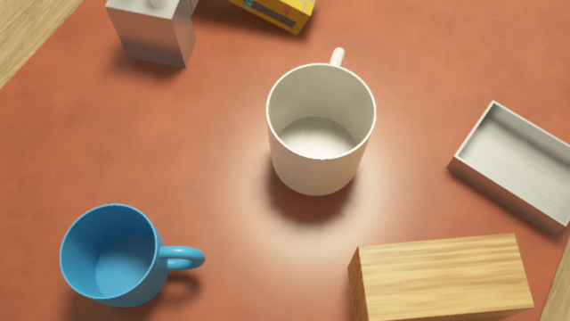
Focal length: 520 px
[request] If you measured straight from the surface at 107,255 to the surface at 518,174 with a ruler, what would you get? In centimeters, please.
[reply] 38.2 cm
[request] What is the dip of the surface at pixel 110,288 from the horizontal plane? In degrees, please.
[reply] 0 deg
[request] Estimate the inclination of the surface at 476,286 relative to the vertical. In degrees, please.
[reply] 90 deg
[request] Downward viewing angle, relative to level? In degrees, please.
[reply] 66 deg
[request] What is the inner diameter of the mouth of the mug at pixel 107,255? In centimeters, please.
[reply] 7.0 cm
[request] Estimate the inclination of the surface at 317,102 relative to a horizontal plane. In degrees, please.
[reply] 88 deg
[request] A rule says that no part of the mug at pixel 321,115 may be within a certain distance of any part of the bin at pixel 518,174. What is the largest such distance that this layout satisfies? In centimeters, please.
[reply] 8.1 cm
